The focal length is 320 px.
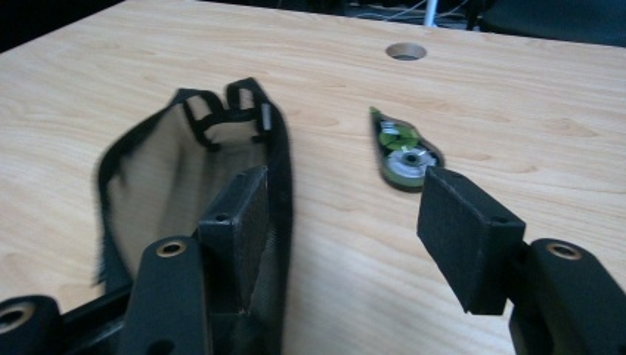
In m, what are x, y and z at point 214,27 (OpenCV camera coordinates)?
(-0.150, -0.230, 0.492)

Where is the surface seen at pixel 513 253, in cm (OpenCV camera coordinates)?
(4.5, 1.7, 7.2)

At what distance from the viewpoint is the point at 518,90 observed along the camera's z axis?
324 mm

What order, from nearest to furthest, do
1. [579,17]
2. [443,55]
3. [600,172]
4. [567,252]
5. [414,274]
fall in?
[567,252]
[414,274]
[600,172]
[443,55]
[579,17]

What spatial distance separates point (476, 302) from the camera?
0.251 feet

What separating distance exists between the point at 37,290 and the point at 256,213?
0.685 ft

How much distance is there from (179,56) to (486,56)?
1.271ft

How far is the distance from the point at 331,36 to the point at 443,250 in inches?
16.22

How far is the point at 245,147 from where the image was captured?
28.7cm

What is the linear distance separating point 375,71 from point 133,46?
0.352 meters

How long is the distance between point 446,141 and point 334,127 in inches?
3.91

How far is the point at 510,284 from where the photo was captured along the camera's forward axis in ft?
0.237

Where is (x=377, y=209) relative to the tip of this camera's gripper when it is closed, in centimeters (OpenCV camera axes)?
(3.8, 1.7, 11.9)

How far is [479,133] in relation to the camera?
28.2 centimetres

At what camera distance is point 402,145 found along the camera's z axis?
0.838 ft

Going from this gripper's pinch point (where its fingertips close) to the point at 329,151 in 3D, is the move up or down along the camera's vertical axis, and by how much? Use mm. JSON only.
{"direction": "up", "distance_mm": 28}

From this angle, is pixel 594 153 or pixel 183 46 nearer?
pixel 594 153

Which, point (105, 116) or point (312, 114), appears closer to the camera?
point (312, 114)

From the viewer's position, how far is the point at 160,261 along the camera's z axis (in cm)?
6.4

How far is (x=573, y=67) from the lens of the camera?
348 mm

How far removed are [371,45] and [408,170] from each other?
9.59 inches

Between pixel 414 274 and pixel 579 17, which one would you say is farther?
pixel 579 17

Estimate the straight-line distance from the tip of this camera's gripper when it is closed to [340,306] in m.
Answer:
0.100

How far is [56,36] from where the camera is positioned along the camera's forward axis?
514 mm

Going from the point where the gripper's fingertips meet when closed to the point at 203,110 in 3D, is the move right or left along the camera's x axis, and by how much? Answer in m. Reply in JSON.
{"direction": "left", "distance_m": 0.099}

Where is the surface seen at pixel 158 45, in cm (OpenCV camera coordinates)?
(-22.2, -19.1, 46.1)

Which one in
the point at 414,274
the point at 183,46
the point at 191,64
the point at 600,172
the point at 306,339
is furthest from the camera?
the point at 183,46
